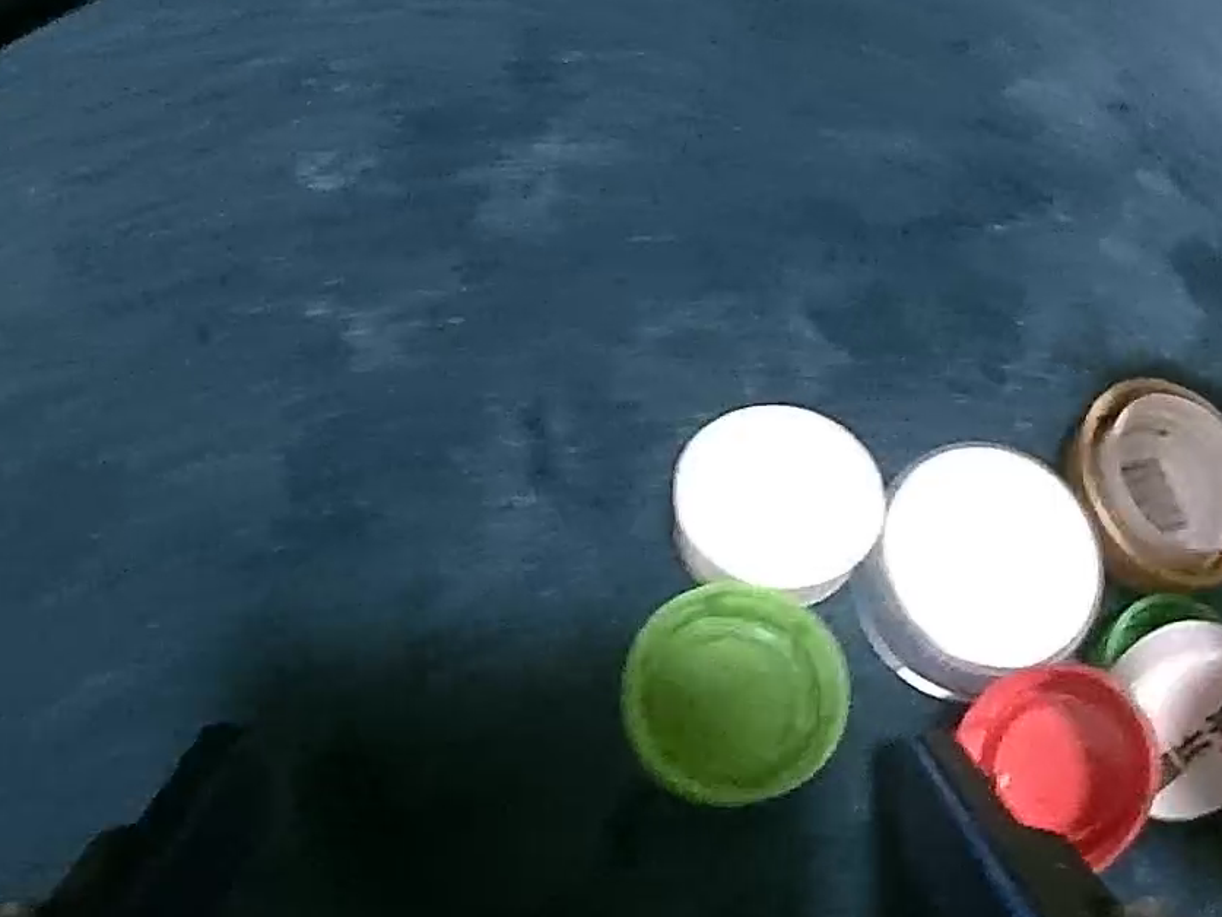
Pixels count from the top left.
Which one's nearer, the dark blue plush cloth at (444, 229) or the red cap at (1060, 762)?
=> red cap
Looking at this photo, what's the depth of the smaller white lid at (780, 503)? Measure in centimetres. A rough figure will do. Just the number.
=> 12
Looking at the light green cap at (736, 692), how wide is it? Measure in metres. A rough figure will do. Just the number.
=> 0.03
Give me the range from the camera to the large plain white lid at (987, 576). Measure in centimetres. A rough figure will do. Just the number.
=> 12
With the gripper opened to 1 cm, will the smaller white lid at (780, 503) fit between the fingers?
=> No
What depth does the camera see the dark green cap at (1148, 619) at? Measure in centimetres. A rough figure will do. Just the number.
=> 12
